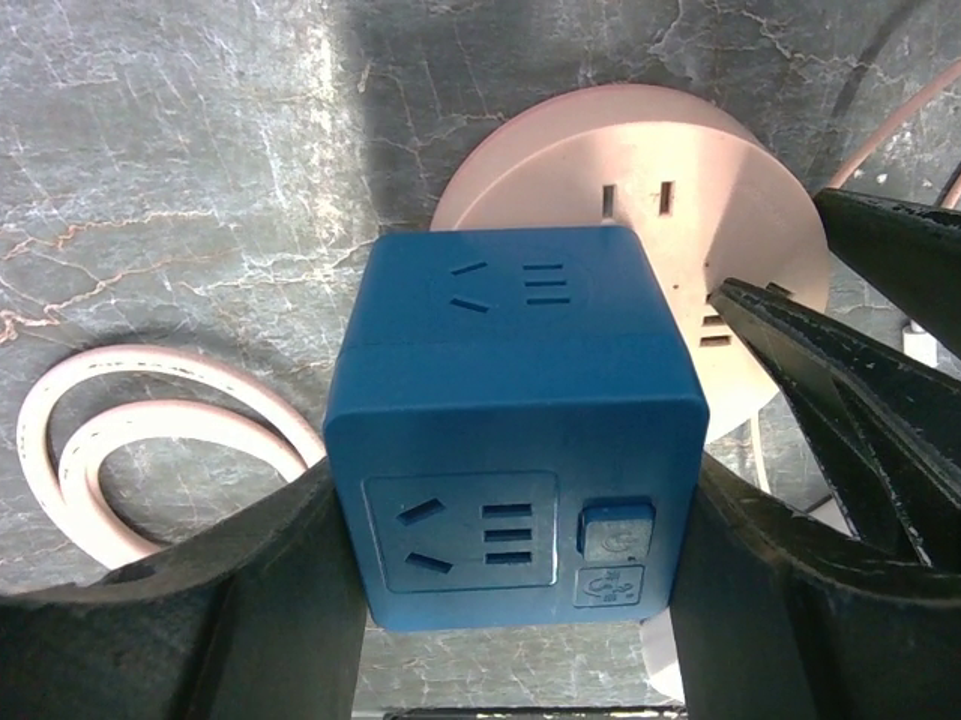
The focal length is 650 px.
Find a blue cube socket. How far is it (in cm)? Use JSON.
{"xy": [515, 426], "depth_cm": 9.7}
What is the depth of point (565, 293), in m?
0.117
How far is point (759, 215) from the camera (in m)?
0.146
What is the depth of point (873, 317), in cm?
20.1
